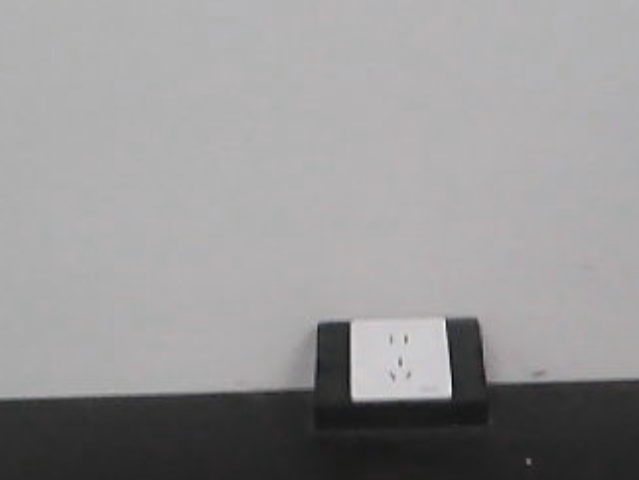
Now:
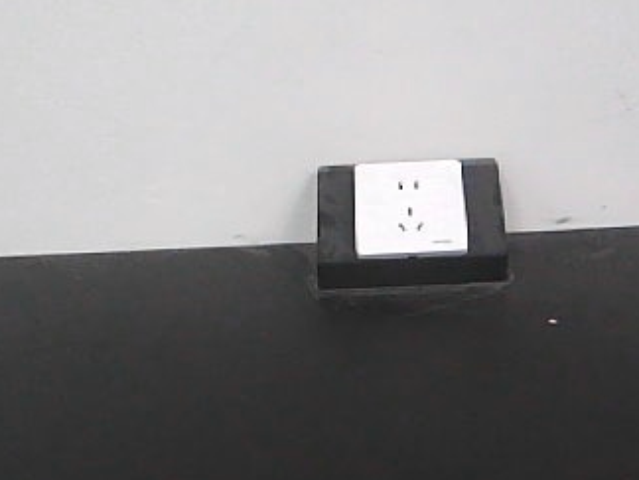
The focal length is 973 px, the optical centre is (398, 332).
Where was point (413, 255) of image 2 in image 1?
[402, 402]
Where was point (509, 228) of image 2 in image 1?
[490, 379]
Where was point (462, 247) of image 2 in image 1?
[447, 395]
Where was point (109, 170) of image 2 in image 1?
[129, 321]
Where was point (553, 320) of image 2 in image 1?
[529, 461]
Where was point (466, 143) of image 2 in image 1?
[450, 302]
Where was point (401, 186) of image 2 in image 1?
[392, 340]
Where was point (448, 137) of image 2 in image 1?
[433, 296]
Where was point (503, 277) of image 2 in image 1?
[484, 422]
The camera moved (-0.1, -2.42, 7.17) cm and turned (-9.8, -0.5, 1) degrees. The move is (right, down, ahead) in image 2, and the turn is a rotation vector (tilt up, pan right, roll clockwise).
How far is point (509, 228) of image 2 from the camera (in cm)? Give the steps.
Same point in image 1: (490, 379)
Lens distortion: small
Without the rotation = (490, 379) rotated by (9.8, 0.5, -1) degrees = (499, 210)
Parallax in y = 210 - 228 = -18 px
Pixels from centre = 210 - 332 = -122 px
Depth = (focal length · move down - pixels from centre · move ahead) / parallax = (973 · (-2.42) - (-122) · 7.17) / (-18) = (-2354.66 - (-874.74)) / (-18) = -1479.92 / (-18) = 82.2 cm
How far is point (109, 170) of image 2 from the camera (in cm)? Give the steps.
Same point in image 1: (129, 321)
Lens distortion: small
Without the rotation = (129, 321) rotated by (9.8, 0.5, -1) degrees = (132, 158)
Parallax in x = 132 - 109 = 23 px
Pixels from centre = 132 - 398 = -266 px
Depth = (focal length · move right - pixels from centre · move ahead) / parallax = (973 · (-0.1) - (-266) · 7.17) / 23 = (-97.3 - (-1907.22)) / 23 = 1809.92 / 23 = 78.7 cm
